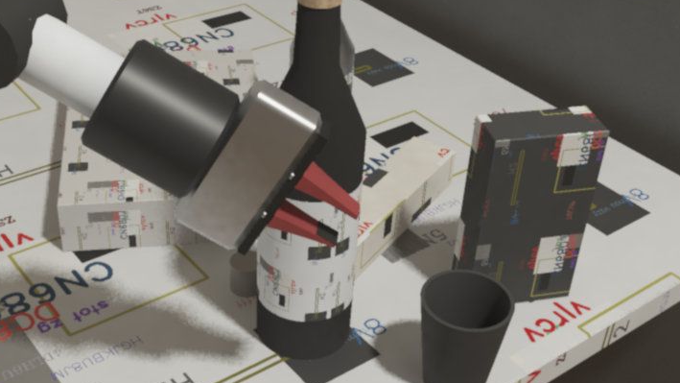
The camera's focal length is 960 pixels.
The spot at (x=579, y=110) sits 30 inches from the camera.
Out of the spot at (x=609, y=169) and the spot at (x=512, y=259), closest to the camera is the spot at (x=512, y=259).
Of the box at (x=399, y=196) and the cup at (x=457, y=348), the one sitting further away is the box.
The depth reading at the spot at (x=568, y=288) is 32 inches.
